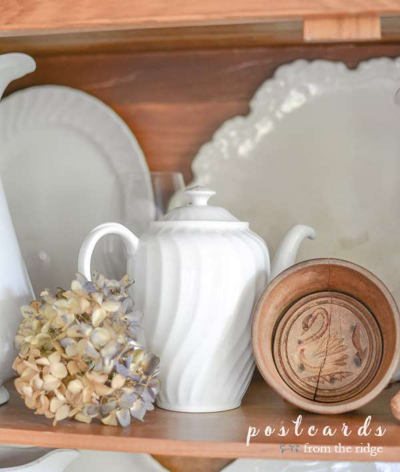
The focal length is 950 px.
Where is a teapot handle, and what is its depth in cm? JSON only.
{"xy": [99, 235], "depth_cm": 82.4}
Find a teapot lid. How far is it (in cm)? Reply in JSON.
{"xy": [199, 208], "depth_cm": 83.8}
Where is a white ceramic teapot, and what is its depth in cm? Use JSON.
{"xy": [200, 297], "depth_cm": 79.9}
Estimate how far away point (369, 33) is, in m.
0.726
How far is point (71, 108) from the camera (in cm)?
100.7
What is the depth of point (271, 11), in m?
0.726
